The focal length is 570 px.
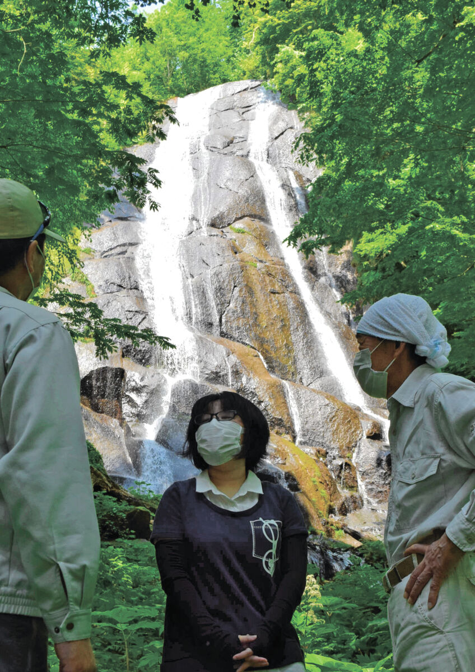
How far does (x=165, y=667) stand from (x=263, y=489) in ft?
2.65

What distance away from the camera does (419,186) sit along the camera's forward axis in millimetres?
8586

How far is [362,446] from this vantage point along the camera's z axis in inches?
584

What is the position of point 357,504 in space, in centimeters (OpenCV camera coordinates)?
(281, 395, 1339)

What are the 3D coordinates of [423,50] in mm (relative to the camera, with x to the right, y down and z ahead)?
(2230, -3416, 6859)

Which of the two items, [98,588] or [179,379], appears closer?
[98,588]

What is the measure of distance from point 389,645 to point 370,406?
13.6m

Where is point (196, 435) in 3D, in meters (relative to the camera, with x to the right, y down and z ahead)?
(-0.19, 0.46, 2.67)

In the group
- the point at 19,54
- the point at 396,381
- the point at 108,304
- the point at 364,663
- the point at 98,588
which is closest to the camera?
the point at 396,381

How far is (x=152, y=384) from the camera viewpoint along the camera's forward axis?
50.8ft

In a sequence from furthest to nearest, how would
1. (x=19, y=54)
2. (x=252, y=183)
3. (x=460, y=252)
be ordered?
1. (x=252, y=183)
2. (x=460, y=252)
3. (x=19, y=54)

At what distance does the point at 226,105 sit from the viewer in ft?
100

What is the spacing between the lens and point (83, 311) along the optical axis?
23.6 ft

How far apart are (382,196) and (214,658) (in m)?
8.75

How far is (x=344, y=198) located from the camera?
9820 millimetres

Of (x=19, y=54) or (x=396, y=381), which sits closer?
(x=396, y=381)

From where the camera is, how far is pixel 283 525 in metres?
2.48

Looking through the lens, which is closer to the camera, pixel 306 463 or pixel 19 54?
pixel 19 54

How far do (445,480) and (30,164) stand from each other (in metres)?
6.21

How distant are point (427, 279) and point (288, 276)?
424 inches

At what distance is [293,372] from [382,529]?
697 centimetres

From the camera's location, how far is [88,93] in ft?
23.2

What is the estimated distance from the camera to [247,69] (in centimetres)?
3725
